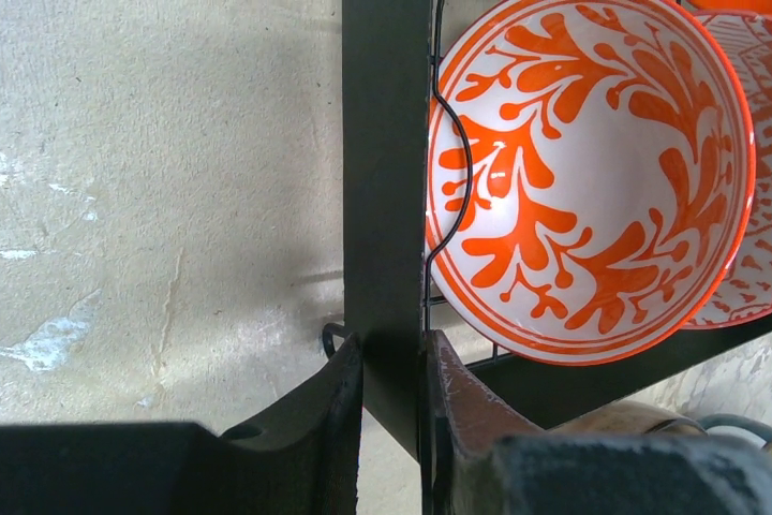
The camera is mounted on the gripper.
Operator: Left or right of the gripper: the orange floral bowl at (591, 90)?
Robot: right
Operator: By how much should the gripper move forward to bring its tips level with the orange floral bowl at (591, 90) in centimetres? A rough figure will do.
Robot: 7 centimetres
